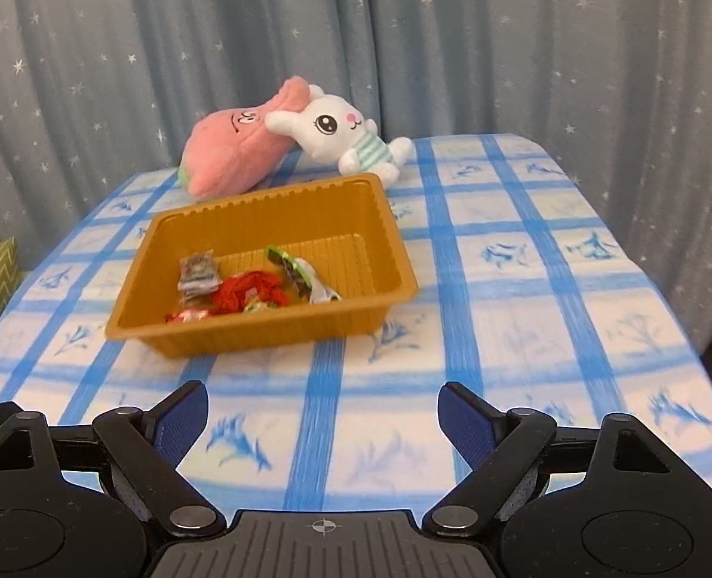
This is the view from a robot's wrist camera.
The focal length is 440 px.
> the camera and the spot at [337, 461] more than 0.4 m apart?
No.
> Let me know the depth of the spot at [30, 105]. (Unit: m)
0.747 m.
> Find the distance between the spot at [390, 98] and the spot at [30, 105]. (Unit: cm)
79.9 cm.
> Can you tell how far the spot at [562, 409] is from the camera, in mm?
312 mm.
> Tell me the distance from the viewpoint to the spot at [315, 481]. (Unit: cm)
29.3 cm.
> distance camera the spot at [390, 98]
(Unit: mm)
776 mm.
